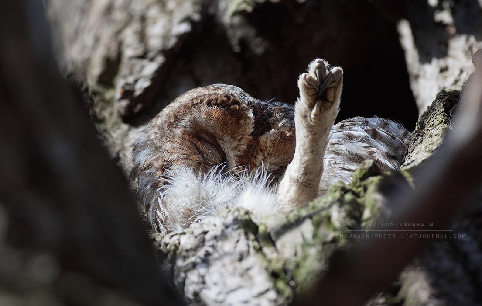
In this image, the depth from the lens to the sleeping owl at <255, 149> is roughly 49.7 centimeters.
